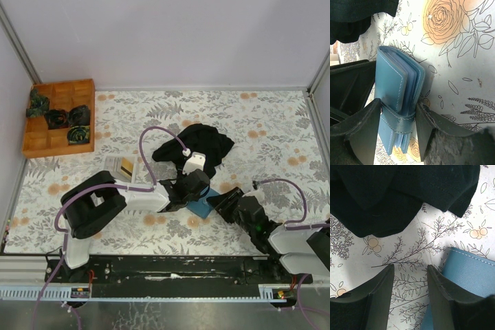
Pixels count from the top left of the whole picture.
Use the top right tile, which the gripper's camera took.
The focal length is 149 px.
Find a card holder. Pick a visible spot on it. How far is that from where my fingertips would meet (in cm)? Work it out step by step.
Where the fingertips would meet: at (397, 102), depth ≈ 14.9 cm
Card holder: at (391, 79), depth ≈ 13.7 cm
Ahead = object depth - fingertip depth = 13.7 - 14.9 = -1.2 cm
Right of the fingertips ≈ -0.5 cm
Down from the fingertips ≈ -2.3 cm
Total distance = √(ahead² + right² + down²) = √((-1.2)² + (-0.5)² + (-2.3)²) = 2.6 cm
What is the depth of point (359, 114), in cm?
10.1
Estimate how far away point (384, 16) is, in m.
0.181
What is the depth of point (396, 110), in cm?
13.8
